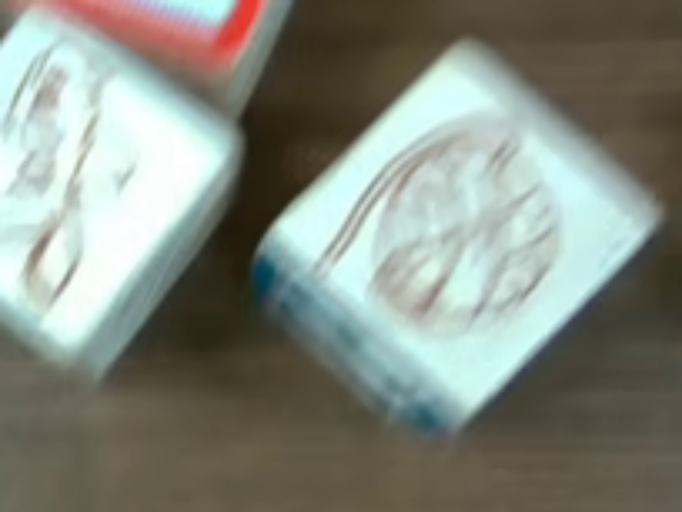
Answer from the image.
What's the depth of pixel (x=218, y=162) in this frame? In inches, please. 4.7
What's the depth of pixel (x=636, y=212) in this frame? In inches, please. 4.9
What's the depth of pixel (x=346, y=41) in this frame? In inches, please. 6.1
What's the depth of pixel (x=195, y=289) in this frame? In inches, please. 5.8
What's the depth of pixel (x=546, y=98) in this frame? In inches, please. 6.2
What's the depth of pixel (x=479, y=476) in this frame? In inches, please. 5.8
